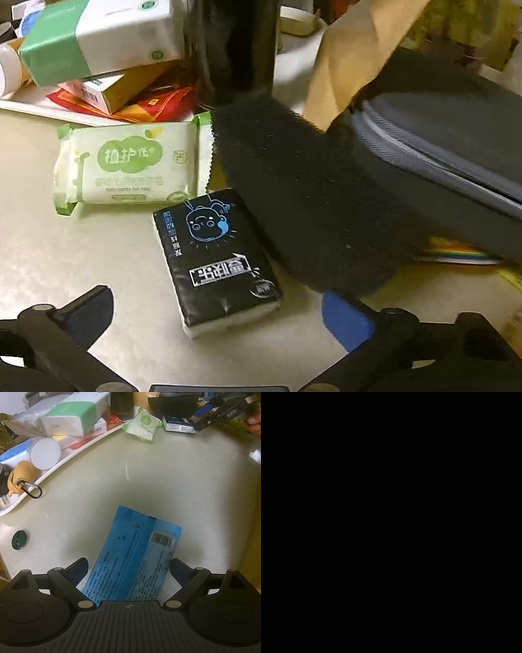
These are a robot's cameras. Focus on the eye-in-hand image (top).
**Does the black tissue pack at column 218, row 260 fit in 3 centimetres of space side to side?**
No

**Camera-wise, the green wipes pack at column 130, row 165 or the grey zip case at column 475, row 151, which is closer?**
The grey zip case

